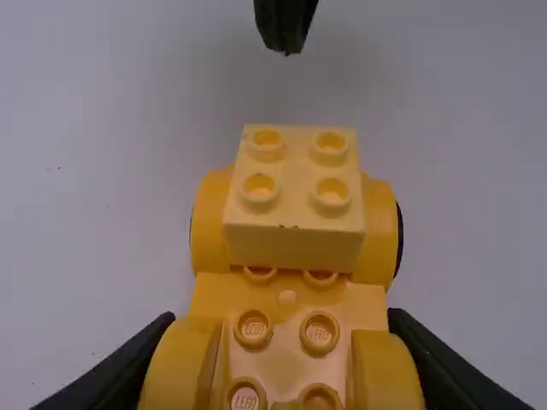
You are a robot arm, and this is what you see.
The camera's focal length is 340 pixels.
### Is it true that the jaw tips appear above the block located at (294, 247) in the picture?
No.

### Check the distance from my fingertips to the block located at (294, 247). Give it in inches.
1.2 inches.

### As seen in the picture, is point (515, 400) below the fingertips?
Yes.

